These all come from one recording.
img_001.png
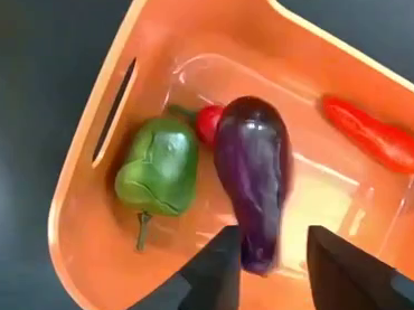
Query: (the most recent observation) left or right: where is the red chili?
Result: Right.
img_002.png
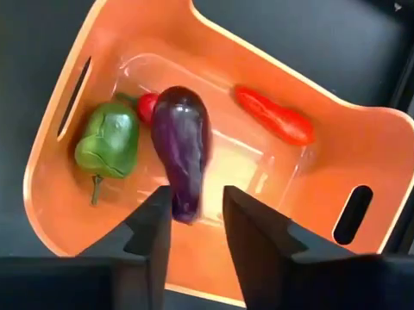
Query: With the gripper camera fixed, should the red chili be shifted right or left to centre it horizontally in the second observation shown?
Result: Left.
